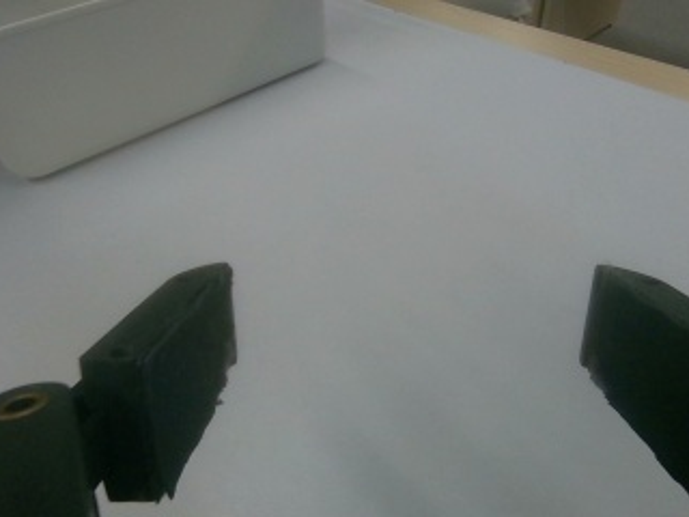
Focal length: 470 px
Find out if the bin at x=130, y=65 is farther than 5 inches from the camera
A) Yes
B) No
A
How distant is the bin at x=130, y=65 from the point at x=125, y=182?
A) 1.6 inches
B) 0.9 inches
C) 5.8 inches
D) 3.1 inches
D
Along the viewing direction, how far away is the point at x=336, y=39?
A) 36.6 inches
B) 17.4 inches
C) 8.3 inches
B
